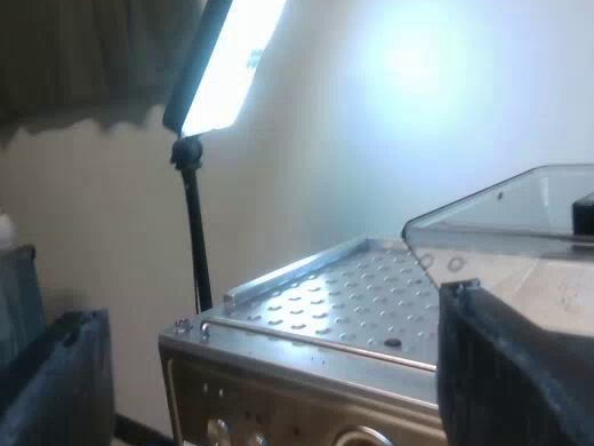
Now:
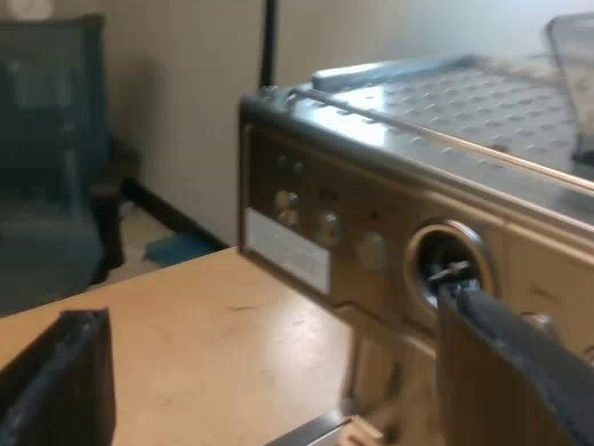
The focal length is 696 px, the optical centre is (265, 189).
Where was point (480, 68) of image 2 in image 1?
[376, 251]
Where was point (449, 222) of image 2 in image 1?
[361, 428]
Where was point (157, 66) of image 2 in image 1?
[95, 278]
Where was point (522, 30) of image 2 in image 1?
[425, 182]
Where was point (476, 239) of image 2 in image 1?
[387, 442]
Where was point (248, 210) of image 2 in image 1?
[185, 443]
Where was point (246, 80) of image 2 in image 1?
[183, 279]
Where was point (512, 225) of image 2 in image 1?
[412, 424]
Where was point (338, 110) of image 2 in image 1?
[247, 332]
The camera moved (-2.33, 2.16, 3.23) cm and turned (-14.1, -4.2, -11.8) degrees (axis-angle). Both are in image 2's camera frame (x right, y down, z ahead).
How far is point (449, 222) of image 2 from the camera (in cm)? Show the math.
Same point in image 1: (361, 428)
Lens distortion: small
Corrected for the turn = (361, 428) rotated by (14.1, 4.2, 11.8) degrees = (375, 269)
Disparity in x = 375 − 449 = -74 px
Pixels from centre = 375 − 265 = 110 px
Depth = (focal length × move right − pixels from centre × move ahead) / disparity = (696 × (-2.33) − 110 × 3.23) / (-74) = (-1621.68 − 355.3) / (-74) = -1976.98 / (-74) = 26.7 cm
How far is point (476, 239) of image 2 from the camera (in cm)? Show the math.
Same point in image 1: (387, 442)
Lens distortion: small
Corrected for the turn = (387, 442) rotated by (14.1, 4.2, 11.8) degrees = (396, 287)
Disparity in x = 396 − 476 = -80 px
Pixels from centre = 396 − 265 = 131 px
Depth = (focal length × move right − pixels from centre × move ahead) / disparity = (696 × (-2.33) − 131 × 3.23) / (-80) = (-1621.68 − 423.13) / (-80) = -2044.81 / (-80) = 25.6 cm
